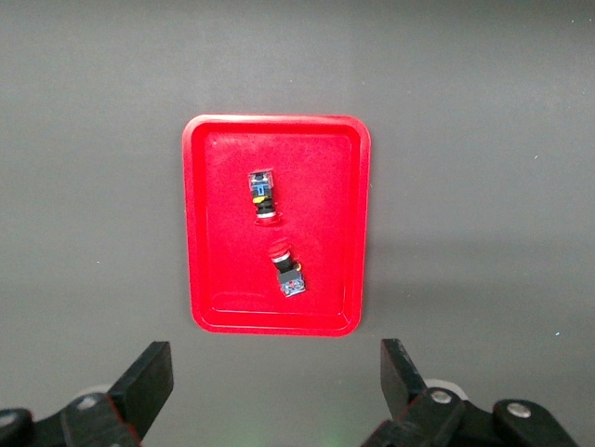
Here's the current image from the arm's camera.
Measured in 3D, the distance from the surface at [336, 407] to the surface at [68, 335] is 473 mm.
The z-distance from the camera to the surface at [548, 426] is 91 mm.
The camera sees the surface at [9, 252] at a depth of 578 mm.
